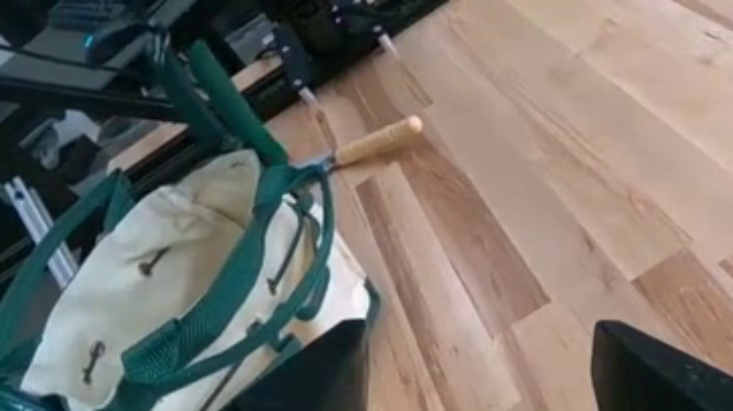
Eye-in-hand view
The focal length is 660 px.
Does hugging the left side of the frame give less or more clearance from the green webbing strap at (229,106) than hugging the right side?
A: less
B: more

A: less

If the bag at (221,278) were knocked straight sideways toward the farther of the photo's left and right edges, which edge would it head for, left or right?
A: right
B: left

A: right

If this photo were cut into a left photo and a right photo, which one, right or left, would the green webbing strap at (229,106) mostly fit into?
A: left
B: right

A: left

